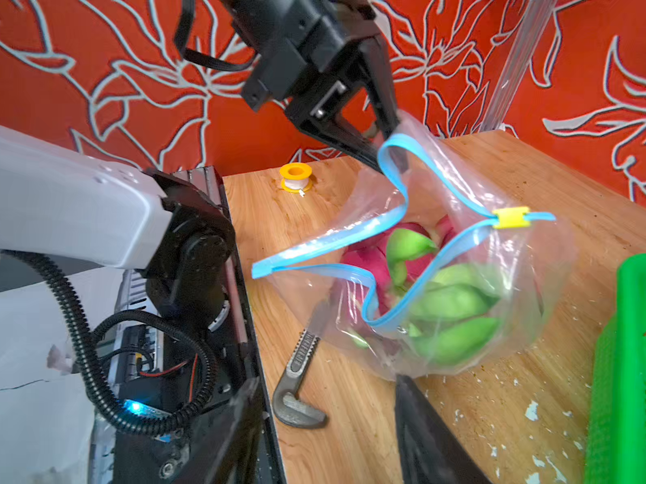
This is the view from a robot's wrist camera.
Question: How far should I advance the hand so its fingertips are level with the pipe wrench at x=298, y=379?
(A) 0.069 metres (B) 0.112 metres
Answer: B

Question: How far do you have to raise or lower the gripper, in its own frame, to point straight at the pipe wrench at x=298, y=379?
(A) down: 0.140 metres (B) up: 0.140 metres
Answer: A

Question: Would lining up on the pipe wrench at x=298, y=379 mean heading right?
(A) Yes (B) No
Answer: B

